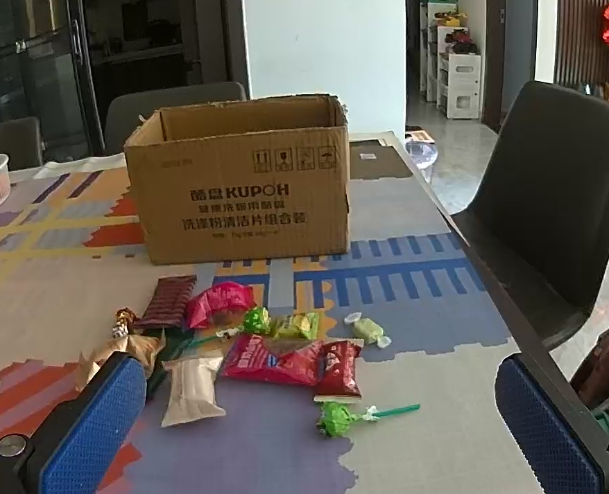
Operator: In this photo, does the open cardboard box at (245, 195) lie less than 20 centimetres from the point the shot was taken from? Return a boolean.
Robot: false
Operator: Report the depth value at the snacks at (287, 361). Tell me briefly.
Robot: The camera is 32.9 centimetres from the snacks at (287, 361).
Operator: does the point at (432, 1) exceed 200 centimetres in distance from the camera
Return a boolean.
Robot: true
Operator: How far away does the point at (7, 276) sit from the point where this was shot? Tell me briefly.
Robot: I'd say 48.7 centimetres.
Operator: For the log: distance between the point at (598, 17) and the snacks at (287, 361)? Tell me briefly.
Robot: 282.9 centimetres
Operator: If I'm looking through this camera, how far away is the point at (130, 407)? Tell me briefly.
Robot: Roughly 10.0 centimetres from the viewpoint.
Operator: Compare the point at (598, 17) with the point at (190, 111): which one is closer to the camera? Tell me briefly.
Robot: I'd say the point at (190, 111).
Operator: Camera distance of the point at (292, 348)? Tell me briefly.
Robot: Somewhere near 34.8 centimetres.
